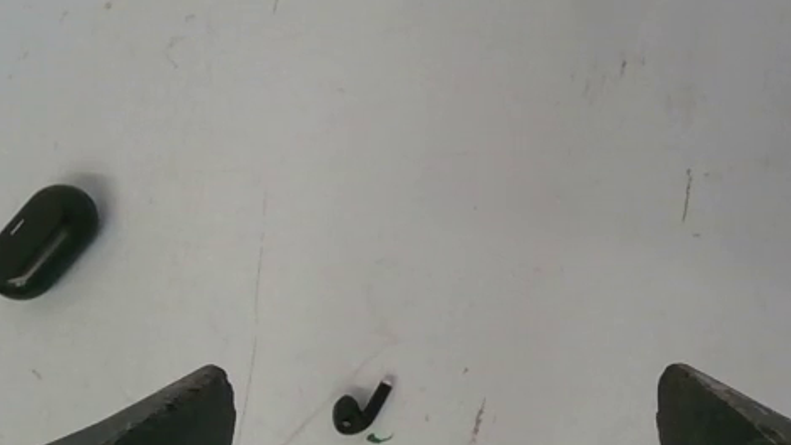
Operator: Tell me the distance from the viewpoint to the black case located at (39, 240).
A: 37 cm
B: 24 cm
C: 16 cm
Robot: A
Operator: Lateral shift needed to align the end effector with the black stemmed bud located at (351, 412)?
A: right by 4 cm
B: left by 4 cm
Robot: B
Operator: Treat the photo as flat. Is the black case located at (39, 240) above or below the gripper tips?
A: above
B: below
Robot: A
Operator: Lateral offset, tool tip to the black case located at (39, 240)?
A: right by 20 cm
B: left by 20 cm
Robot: B
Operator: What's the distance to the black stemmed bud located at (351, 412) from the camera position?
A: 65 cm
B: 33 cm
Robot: B
